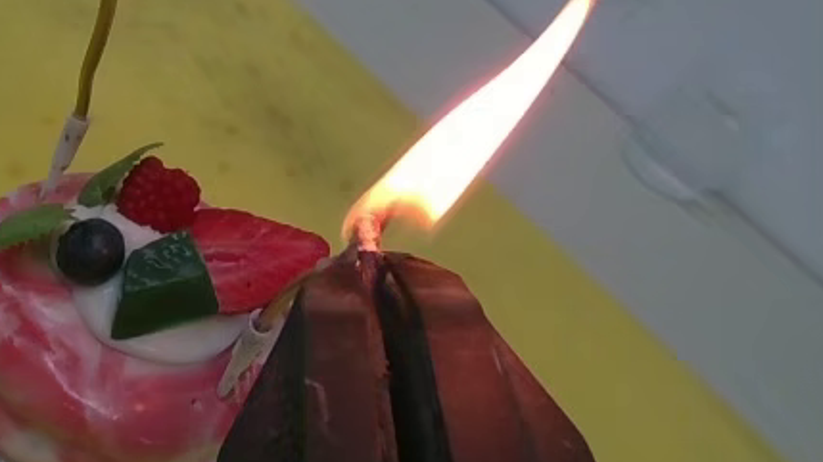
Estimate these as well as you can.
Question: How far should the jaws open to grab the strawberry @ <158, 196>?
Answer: 1.7 centimeters.

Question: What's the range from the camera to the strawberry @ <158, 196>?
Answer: 17.3 centimeters.

